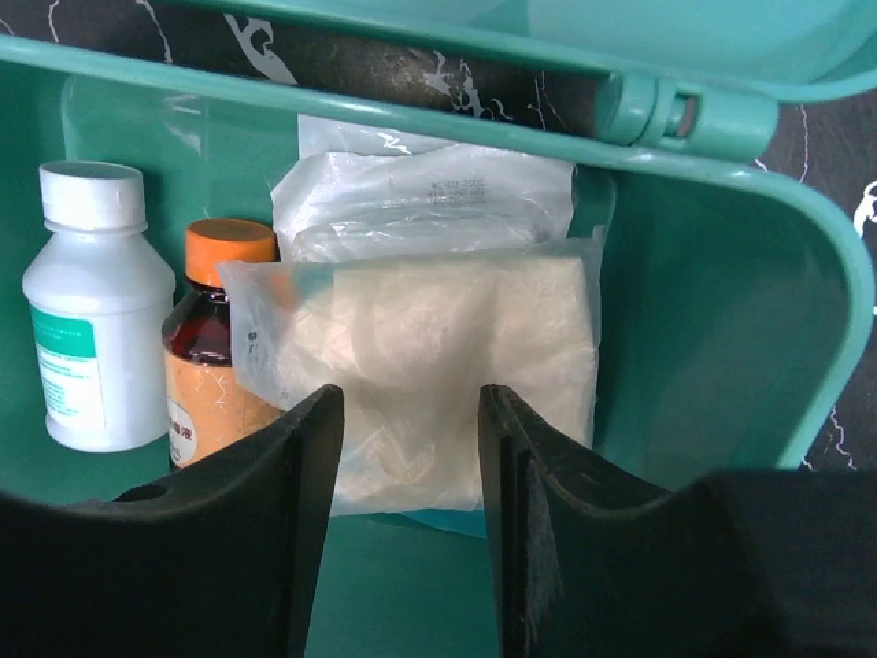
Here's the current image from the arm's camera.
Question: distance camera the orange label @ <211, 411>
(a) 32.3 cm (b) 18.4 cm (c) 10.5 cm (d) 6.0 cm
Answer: (b) 18.4 cm

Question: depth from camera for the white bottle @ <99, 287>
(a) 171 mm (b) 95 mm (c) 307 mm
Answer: (a) 171 mm

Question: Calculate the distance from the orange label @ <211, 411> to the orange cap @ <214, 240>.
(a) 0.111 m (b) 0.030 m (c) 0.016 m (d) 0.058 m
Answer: (d) 0.058 m

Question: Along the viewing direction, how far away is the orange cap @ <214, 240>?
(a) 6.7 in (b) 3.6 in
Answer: (a) 6.7 in

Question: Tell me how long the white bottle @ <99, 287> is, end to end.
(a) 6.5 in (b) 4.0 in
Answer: (b) 4.0 in

